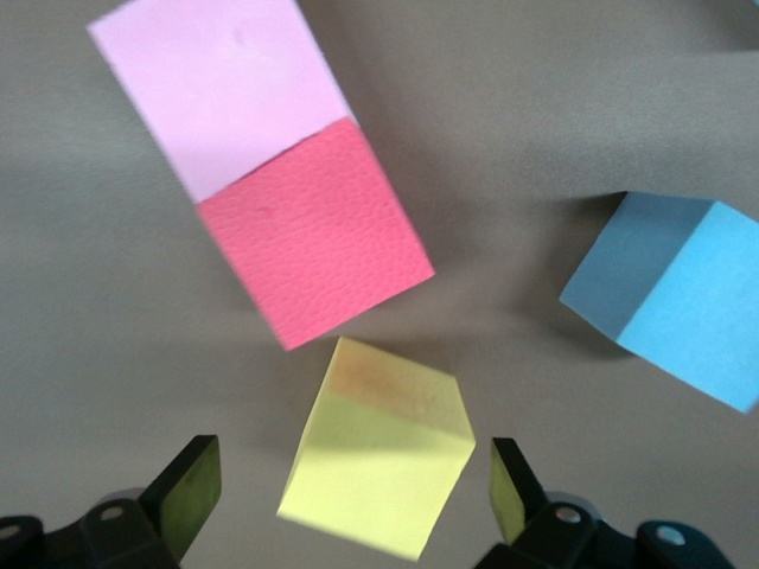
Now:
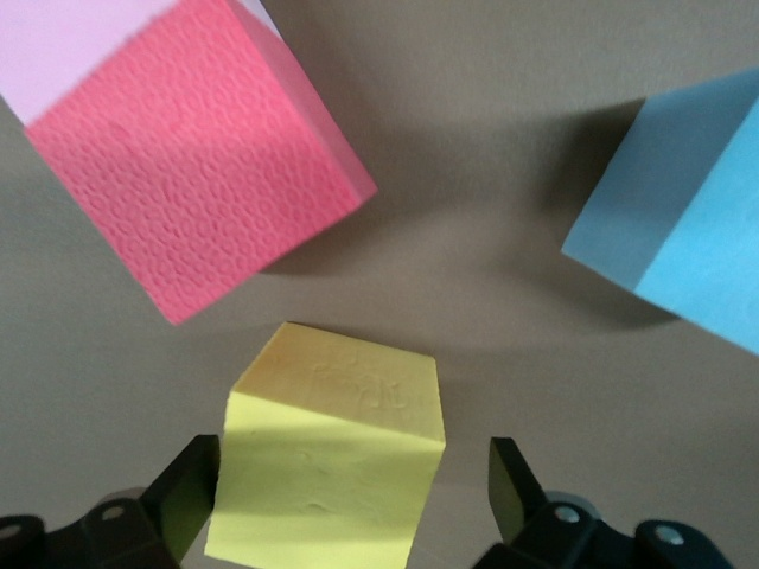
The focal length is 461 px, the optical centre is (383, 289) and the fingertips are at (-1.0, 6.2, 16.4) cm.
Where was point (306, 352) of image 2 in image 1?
[364, 364]
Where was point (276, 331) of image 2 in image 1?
[337, 343]
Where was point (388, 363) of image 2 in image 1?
[424, 378]
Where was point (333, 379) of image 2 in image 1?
[390, 388]
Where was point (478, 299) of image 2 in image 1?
[493, 330]
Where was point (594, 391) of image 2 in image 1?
[576, 406]
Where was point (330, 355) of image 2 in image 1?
[381, 368]
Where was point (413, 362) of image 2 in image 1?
[441, 379]
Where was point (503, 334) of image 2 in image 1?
[510, 359]
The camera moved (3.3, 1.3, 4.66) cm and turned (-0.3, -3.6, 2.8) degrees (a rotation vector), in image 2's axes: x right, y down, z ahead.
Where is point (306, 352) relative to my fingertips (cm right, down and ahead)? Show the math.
Match in image 1: (364, 364)
Lens distortion: small
Corrected for the turn = (364, 364) rotated by (0.3, 3.6, -2.8) degrees = (397, 362)
Shift in x = 397 - 306 = 91 px
Pixels from centre = 397 - 383 = 14 px
Depth = (focal length × move right - pixels from centre × move ahead) / shift = (461 × 3.3 - 14 × 4.66) / 91 = (1521.3 - 65.24) / 91 = 1456.06 / 91 = 16.0 cm
Right of the camera = (x - centre x) × depth / focal length = (306 - 383) × 16.0 / 461 = -2.7 cm
Down from the camera = (y - centre y) × depth / focal length = (352 - 289) × 16.0 / 461 = 2.2 cm
Offset = (right, down, depth) - fingertips = (-2.7, 2.2, 16.0) - (-1.0, 6.2, 16.4) = (-1.7, -4.0, -0.4) cm
Is that point where the fingertips would close? no
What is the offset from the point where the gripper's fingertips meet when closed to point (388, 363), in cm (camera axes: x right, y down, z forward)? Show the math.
Match in image 1: (424, 378)
Lens distortion: small
Corrected for the turn = (424, 378) rotated by (0.3, 3.6, -2.8) degrees = (458, 373)
Shift in x = 458 - 388 = 70 px
Pixels from centre = 458 - 383 = 75 px
Depth = (focal length × move right - pixels from centre × move ahead) / shift = (461 × 3.3 - 75 × 4.66) / 70 = (1521.3 - 349.5) / 70 = 1171.8 / 70 = 16.7 cm
Right of the camera = (x - centre x) × depth / focal length = (388 - 383) × 16.7 / 461 = 0.2 cm
Down from the camera = (y - centre y) × depth / focal length = (363 - 289) × 16.7 / 461 = 2.7 cm
Offset = (right, down, depth) - fingertips = (0.2, 2.7, 16.7) - (-1.0, 6.2, 16.4) = (1.2, -3.5, 0.3) cm
Is that point where the fingertips would close? no
